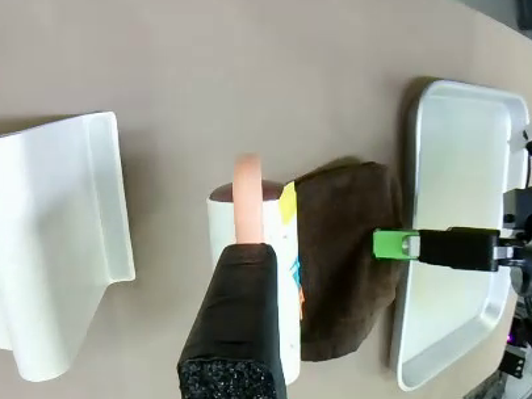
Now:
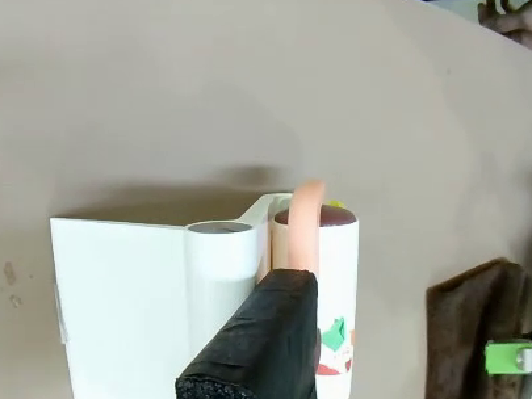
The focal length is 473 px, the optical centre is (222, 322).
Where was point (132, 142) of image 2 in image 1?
out of view
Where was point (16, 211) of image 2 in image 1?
out of view
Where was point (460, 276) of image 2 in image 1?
[301, 180]
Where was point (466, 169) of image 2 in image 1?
[294, 77]
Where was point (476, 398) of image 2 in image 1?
[336, 298]
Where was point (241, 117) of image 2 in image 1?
[49, 50]
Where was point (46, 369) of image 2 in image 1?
out of view
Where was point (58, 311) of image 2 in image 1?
out of view
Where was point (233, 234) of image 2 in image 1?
[4, 136]
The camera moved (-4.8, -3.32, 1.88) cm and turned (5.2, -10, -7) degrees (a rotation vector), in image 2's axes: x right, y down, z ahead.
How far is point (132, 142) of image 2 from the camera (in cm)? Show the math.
Match in image 1: out of view, so can't triangulate
Estimated depth: about 21.8 cm
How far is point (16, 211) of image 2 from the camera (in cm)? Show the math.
Match in image 1: out of view, so can't triangulate
Estimated depth: about 20.8 cm
